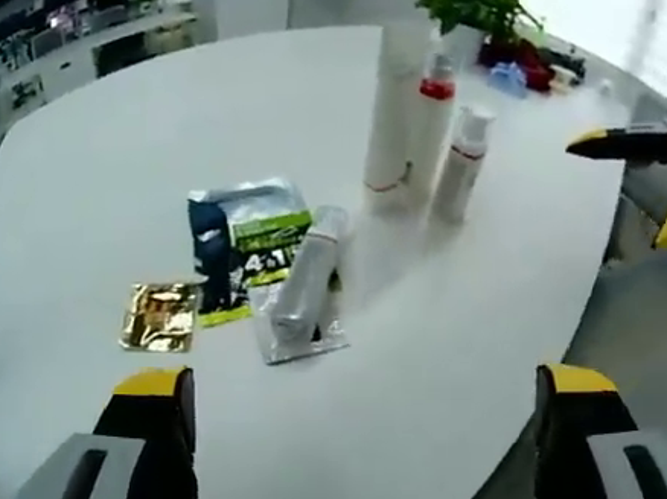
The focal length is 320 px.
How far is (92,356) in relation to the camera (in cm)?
19.5

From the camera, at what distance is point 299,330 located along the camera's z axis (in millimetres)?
204

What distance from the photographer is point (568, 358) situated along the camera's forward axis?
0.698 ft

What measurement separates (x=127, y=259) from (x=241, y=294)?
0.128 metres

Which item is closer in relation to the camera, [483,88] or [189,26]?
[483,88]

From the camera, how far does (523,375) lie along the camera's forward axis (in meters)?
0.206

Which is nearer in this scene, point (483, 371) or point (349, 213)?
point (483, 371)

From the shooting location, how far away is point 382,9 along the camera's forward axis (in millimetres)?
2165

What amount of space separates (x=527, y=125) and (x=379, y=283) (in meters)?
0.525

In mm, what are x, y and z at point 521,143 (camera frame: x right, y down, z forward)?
(325, -182, 470)

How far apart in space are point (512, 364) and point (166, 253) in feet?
1.020

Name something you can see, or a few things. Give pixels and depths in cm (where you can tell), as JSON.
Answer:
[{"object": "tall tube", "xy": [392, 117], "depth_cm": 24.1}, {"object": "small bottle", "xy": [459, 162], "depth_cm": 26.7}, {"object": "red-collared bottle", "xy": [425, 140], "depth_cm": 28.5}, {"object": "gold packet", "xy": [159, 312], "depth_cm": 23.0}, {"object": "white table", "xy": [66, 193]}]

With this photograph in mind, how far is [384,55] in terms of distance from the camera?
200 mm

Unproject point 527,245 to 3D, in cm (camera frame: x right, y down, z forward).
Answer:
(20.8, -0.2, 30.2)

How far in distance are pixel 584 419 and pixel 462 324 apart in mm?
184

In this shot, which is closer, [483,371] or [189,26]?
[483,371]

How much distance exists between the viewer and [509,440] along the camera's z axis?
0.173 metres

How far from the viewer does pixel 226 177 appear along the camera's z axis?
351 millimetres
